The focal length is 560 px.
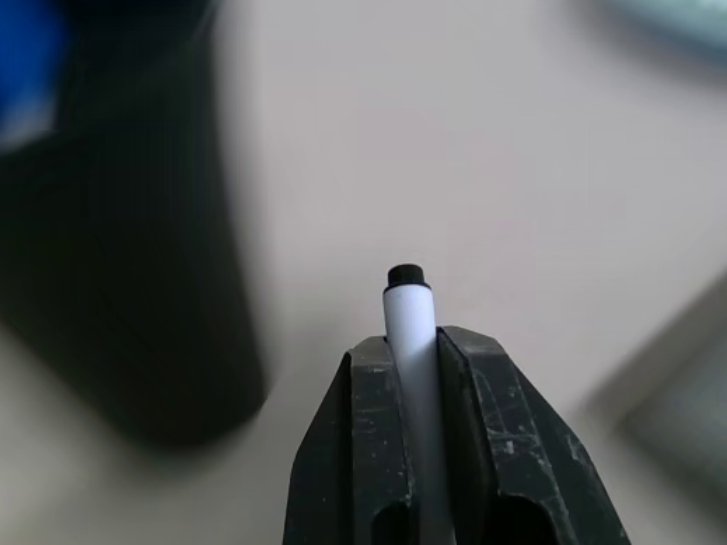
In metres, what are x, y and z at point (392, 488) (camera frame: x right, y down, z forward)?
(0.003, 0.024, 0.061)

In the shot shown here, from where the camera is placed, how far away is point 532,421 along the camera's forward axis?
2.70 inches

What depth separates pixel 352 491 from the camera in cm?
6.1

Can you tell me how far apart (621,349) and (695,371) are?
21 millimetres

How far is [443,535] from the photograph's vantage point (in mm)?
78

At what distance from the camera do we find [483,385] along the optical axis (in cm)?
7.4

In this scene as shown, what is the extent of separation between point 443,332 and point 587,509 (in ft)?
0.130

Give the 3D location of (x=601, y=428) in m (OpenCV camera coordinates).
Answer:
(0.067, 0.044, 0.154)

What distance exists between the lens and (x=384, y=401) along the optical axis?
0.073 metres

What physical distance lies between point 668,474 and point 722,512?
1.4cm

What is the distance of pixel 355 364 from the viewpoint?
82 mm

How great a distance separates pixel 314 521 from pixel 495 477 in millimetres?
21

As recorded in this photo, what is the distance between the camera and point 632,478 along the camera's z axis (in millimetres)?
142

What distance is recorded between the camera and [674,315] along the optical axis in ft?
0.597

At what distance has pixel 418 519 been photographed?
64 millimetres

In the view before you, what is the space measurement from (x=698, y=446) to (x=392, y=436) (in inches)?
4.66

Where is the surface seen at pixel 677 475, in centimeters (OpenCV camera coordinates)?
(8.1, 5.2, 14.0)
